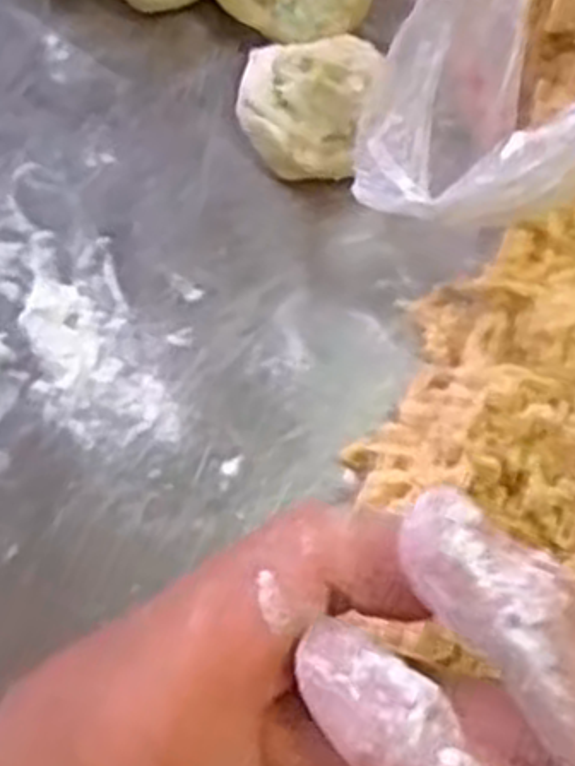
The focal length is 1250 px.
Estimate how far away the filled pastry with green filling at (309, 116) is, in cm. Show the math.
Endpoints: (322, 38), (322, 181)
True size ~ 4.7 cm
Apparent size = 181 - 38 = 143 px
Distance from the camera = focal length * true size / apparent size = 1250 * 4.7 / 143 = 41.1 cm
